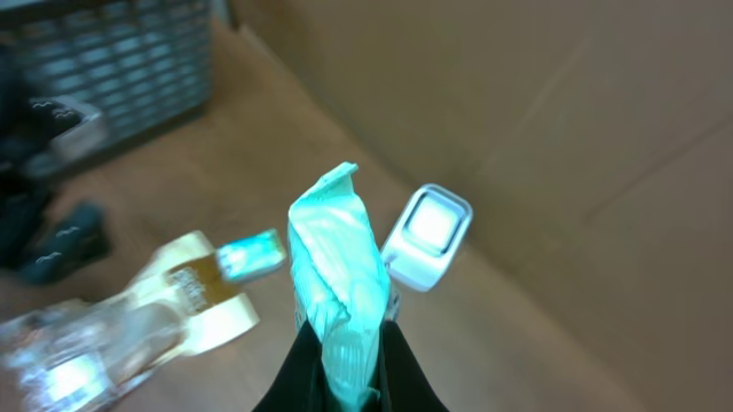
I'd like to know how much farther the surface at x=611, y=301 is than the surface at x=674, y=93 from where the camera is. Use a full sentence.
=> Relative to the camera, the surface at x=611, y=301 is deeper than the surface at x=674, y=93 by 15.2 cm.
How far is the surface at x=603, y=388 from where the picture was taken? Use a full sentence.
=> Relative to the camera, the surface at x=603, y=388 sits at a depth of 52.5 cm.
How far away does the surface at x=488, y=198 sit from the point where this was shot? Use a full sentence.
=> From the viewpoint of this photo, the surface at x=488, y=198 is 54.7 cm away.
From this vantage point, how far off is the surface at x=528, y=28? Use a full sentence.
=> The surface at x=528, y=28 lies at roughly 39.1 cm from the camera.
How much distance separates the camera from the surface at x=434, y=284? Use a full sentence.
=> The camera is separated from the surface at x=434, y=284 by 52.5 cm.
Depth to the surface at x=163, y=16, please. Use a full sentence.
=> The camera depth at the surface at x=163, y=16 is 43.7 cm.
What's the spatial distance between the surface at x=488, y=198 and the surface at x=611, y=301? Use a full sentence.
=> The vector from the surface at x=488, y=198 to the surface at x=611, y=301 has a length of 20.6 cm.
